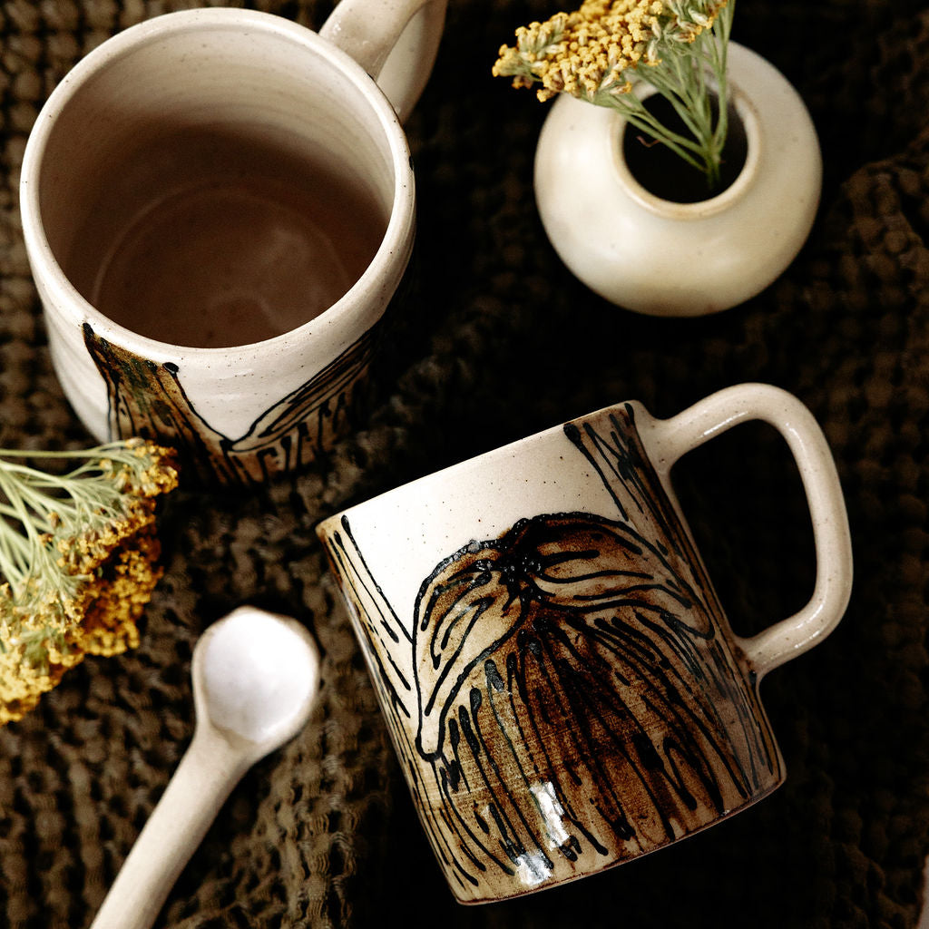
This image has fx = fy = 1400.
At what distance from the camera does the mug handle near (x=816, y=493) appear?
1) 477 mm
2) 689 mm
3) 330 mm
Answer:
3
At what distance from the camera does the mug rim near (x=190, y=24) appear?
1) 317 mm
2) 800 mm
3) 503 mm
Answer:
1
At what distance from the camera does the vase opening near (x=673, y=166) appear?
1) 211 mm
2) 381 mm
Answer:
2
At what distance from the camera does the surface at (x=175, y=699) appear?
1) 372 mm
2) 734 mm
3) 1449 mm
4) 2861 mm
Answer:
1
At what distance from the camera does the surface at (x=214, y=196) appear?
1) 1391 mm
2) 729 mm
3) 383 mm
4) 2651 mm
Answer:
3
At what distance from the camera does the surface at (x=767, y=223) appear?
1) 356 mm
2) 763 mm
Answer:
1
